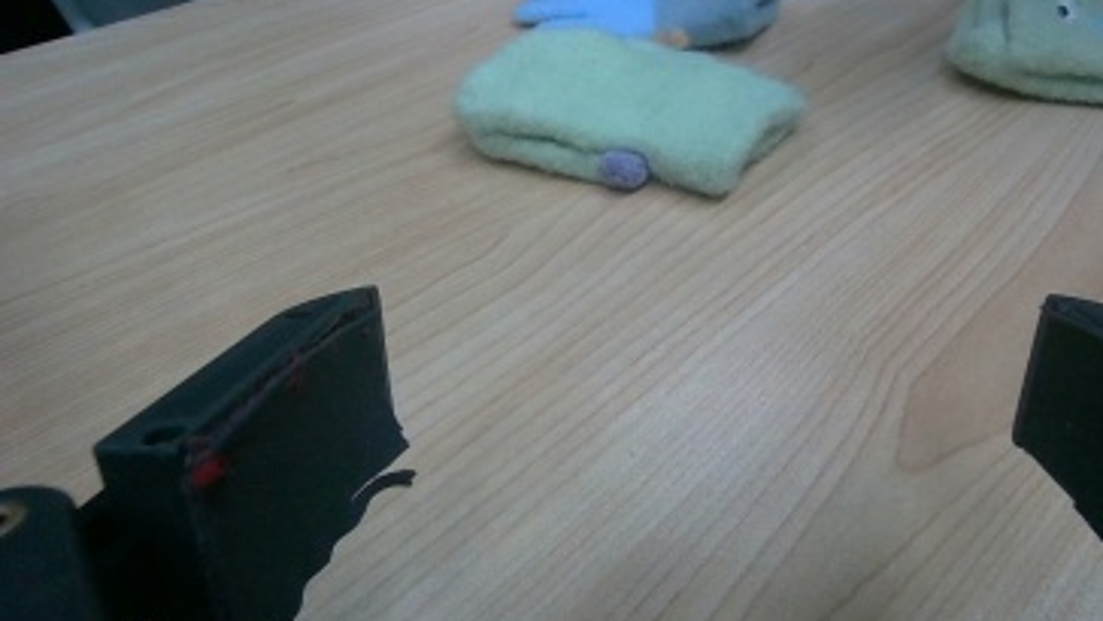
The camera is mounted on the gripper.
[request] what is distance of the blue plush glove located at (683, 10) to the camera
A rough figure will do.
[reply] 298 millimetres.
[request] What's the real length of the green mitten located at (592, 104), longest dimension? A rough figure will do.
[reply] 109 millimetres.
